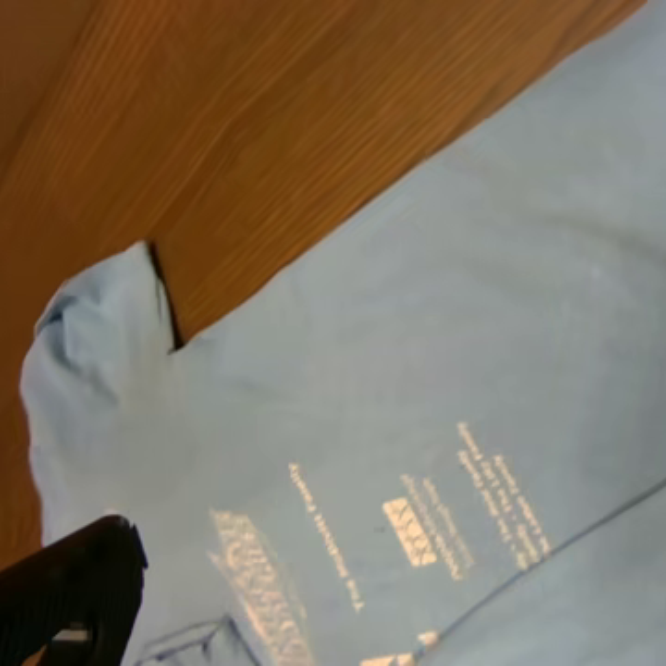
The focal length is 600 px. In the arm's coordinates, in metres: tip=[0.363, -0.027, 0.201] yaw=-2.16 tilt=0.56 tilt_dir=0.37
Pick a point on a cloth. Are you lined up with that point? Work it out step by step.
Cloth: at (611, 317)
Spot straight below the gripper: (625, 359)
Offset right in the picture ≈ -0.008 m
Offset up in the picture ≈ 0.019 m
Picture right, in the arm's axes = (cos(yaw), sin(yaw)) = (cos(-2.16), sin(-2.16)) = (-0.556, -0.831)
Picture up, in the arm's axes = (-sin(yaw), cos(yaw)) = (0.831, -0.556)
Move = offset right × picture right + offset up × picture up = -0.008 × (-0.556, -0.831) + 0.019 × (0.831, -0.556) = (0.020, -0.004) m
New position = tip + move = (0.363, -0.027) + (0.020, -0.004) = (0.383, -0.031) m
Distance to move = √(0.020² + (-0.004)²) = 0.02040 m
Lined up (within 0.02 m)? 0.02040 ≥ 0.02, so no
